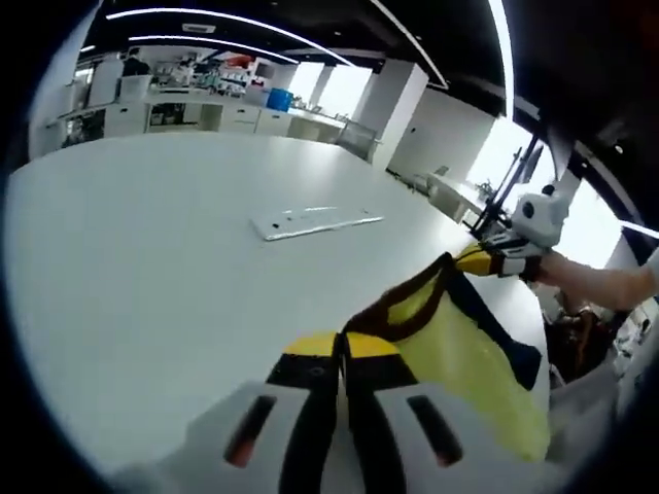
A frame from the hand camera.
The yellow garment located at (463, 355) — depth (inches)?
That's 8.3 inches.

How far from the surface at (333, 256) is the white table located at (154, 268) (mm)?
My estimate is 233 millimeters.

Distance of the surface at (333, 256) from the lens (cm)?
Depth: 30.7 centimeters.

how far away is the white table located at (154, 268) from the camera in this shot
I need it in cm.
That's 16.7 centimeters.

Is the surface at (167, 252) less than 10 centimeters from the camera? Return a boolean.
false

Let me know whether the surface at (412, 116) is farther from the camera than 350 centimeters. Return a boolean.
true

